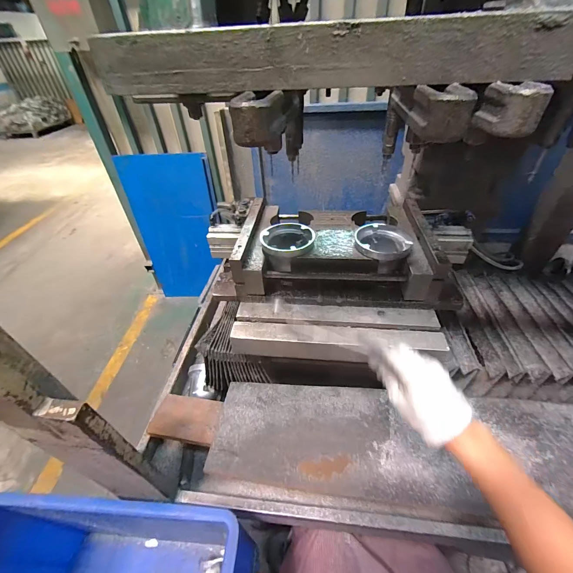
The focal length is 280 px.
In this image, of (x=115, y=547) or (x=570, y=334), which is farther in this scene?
(x=115, y=547)

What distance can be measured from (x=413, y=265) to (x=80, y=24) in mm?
1279

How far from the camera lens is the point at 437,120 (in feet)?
0.616

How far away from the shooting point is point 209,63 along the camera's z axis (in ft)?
0.717

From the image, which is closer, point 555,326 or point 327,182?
point 555,326

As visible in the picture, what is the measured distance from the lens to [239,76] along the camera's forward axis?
0.731ft

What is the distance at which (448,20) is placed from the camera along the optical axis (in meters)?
0.190

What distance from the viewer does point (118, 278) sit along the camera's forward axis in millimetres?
1837

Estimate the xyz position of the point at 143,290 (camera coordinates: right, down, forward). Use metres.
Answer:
(-0.914, 0.024, 1.797)

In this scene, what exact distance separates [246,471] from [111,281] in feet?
5.764

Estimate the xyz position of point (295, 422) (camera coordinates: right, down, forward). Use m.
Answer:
(0.016, 0.247, 0.511)

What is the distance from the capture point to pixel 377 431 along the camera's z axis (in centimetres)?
49.4

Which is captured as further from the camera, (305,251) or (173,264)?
(173,264)

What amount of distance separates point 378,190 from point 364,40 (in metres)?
0.868

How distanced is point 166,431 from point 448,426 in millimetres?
465

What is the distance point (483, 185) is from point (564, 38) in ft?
1.778

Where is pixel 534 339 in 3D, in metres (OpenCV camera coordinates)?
(0.458, 0.098, 0.520)

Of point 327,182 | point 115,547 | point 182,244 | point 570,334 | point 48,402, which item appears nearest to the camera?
point 48,402

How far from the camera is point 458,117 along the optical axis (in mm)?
183

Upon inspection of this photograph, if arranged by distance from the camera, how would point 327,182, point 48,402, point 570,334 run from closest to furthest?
point 48,402, point 570,334, point 327,182

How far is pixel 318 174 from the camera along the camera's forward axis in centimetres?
99.7

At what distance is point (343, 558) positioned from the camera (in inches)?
19.68

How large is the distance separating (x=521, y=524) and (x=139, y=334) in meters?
1.622
